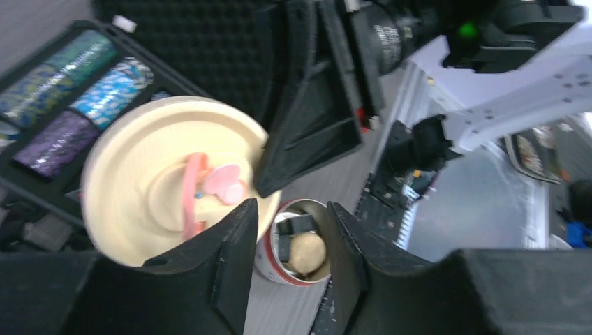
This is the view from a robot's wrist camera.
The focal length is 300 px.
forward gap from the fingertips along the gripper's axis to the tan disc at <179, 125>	4.5 cm
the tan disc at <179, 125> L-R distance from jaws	Left: 6.3 cm
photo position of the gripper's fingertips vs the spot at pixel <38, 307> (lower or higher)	Higher
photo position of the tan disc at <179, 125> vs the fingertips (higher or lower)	Higher
